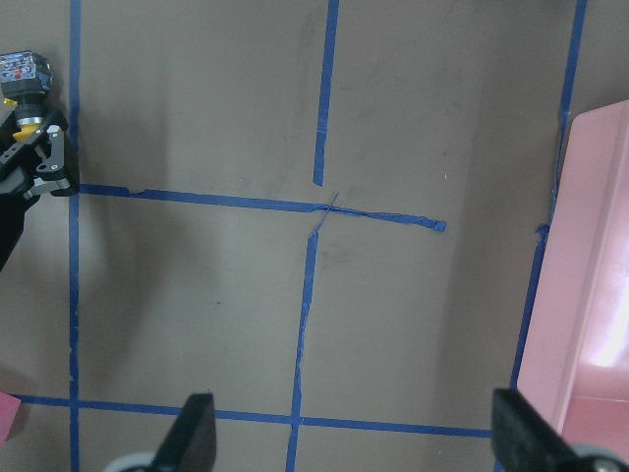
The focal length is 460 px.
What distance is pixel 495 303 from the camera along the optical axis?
48.5 centimetres

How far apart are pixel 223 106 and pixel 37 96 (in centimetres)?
16.8

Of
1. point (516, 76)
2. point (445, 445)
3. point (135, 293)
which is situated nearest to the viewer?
point (516, 76)

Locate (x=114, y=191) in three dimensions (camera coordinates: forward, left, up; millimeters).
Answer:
(457, 202, 46)

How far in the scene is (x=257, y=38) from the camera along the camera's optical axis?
1.419 feet

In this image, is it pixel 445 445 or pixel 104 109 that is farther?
pixel 445 445

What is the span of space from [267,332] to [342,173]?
18.6cm

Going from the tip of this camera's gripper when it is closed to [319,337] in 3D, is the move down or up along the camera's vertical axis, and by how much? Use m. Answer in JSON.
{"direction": "down", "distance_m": 0.050}

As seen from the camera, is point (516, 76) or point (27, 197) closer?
point (27, 197)

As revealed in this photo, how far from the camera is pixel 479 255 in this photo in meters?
0.475

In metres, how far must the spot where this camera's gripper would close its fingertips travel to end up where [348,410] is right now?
0.370

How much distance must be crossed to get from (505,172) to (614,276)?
0.164 meters

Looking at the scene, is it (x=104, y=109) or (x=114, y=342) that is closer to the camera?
(x=104, y=109)

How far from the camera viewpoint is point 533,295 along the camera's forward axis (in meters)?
0.484

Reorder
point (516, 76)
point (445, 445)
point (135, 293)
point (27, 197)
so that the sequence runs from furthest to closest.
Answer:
point (445, 445), point (135, 293), point (516, 76), point (27, 197)

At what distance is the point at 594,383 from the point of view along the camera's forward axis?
499mm

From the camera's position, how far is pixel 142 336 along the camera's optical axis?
486 mm

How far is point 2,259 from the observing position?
33.7cm

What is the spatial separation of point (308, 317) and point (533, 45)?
1.144 ft

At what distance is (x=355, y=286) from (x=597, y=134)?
10.38 inches

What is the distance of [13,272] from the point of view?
471mm

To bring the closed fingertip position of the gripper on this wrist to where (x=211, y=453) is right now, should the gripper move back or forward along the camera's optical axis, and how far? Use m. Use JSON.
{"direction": "back", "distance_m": 0.019}

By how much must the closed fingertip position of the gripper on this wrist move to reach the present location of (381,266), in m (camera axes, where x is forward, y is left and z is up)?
(0.315, -0.057, 0.027)

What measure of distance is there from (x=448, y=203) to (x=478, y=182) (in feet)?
0.117

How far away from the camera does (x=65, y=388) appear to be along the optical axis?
0.495 m

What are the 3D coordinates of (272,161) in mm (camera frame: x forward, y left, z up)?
(454, 43, 75)

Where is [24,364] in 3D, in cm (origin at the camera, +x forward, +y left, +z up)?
(49.0, 31.5, -13.7)
